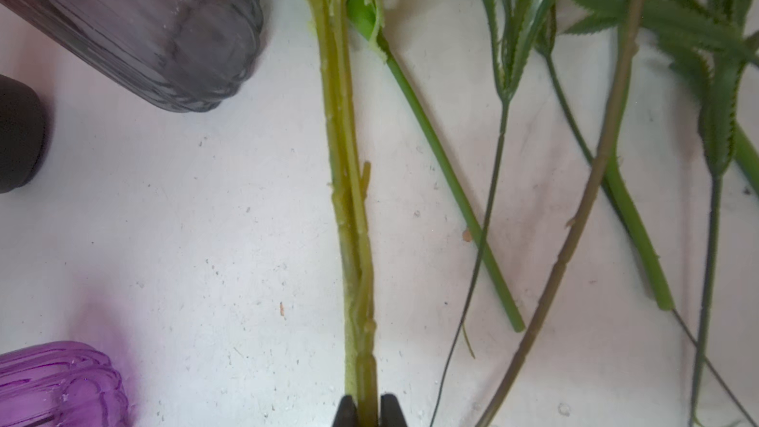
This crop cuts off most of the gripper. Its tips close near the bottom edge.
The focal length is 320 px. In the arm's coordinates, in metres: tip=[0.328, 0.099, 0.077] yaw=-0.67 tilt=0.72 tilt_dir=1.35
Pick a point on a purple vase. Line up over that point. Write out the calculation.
Purple vase: pixel (22, 417)
Spot straight below the gripper: (416, 364)
Offset right in the image ≈ -0.218 m
Offset up in the image ≈ -0.037 m
Image right, in the arm's axes = (cos(yaw), sin(yaw)) = (cos(-0.67), sin(-0.67)) = (0.784, -0.621)
Image up, in the arm's axes = (-sin(yaw), cos(yaw)) = (0.621, 0.784)
Move = offset right · image right + offset up · image up = -0.218 · (0.784, -0.621) + (-0.037) · (0.621, 0.784) = (-0.194, 0.106) m
Goal = tip + move = (0.328, 0.099) + (-0.194, 0.106) = (0.134, 0.205) m
Length of the move = √((-0.194)² + 0.106²) = 0.221 m
Lined up already (within 0.02 m)? 0.221 ≥ 0.02, so no
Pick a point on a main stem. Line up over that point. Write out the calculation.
Main stem: pixel (717, 177)
Spot straight below the gripper: (416, 364)
Offset right in the image ≈ 0.111 m
Offset up in the image ≈ 0.070 m
Image right, in the arm's axes = (cos(yaw), sin(yaw)) = (cos(-0.67), sin(-0.67)) = (0.784, -0.621)
Image up, in the arm's axes = (-sin(yaw), cos(yaw)) = (0.621, 0.784)
Move = offset right · image right + offset up · image up = 0.111 · (0.784, -0.621) + 0.070 · (0.621, 0.784) = (0.130, -0.014) m
Goal = tip + move = (0.328, 0.099) + (0.130, -0.014) = (0.458, 0.085) m
Length of the move = √(0.130² + (-0.014)²) = 0.131 m
Lined up already (within 0.02 m)? 0.131 ≥ 0.02, so no
